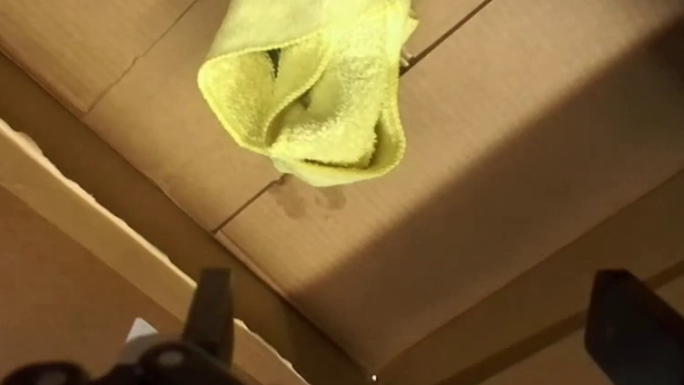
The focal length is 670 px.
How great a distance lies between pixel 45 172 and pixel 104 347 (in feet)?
0.33

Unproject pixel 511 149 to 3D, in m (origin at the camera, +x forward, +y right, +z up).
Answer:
(0.436, 0.107, 0.027)

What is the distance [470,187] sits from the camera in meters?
0.45

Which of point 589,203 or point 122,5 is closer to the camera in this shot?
point 122,5

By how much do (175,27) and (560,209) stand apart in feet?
0.90

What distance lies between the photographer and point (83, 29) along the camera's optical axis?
381 millimetres

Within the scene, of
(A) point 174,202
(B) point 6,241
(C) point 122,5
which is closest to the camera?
(B) point 6,241

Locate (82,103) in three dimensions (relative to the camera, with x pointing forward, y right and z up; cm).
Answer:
(40.4, -16.2, 5.6)

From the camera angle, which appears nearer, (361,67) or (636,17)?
(361,67)

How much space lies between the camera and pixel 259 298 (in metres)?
0.45

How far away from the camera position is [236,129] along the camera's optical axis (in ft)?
1.01

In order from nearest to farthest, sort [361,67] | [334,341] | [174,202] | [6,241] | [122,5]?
[6,241], [361,67], [122,5], [174,202], [334,341]

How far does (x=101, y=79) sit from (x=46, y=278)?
0.524 ft

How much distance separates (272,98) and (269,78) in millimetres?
11

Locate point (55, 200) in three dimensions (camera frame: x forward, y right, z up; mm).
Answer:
(315, -140, -4)

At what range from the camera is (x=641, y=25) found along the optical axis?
0.39 m

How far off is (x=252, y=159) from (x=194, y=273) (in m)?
0.09

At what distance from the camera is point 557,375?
41.4 cm

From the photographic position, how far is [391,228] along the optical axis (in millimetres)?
469

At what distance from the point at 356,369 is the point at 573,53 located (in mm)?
268

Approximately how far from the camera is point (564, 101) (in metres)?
0.42

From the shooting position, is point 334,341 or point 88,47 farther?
point 334,341

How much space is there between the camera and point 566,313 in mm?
436
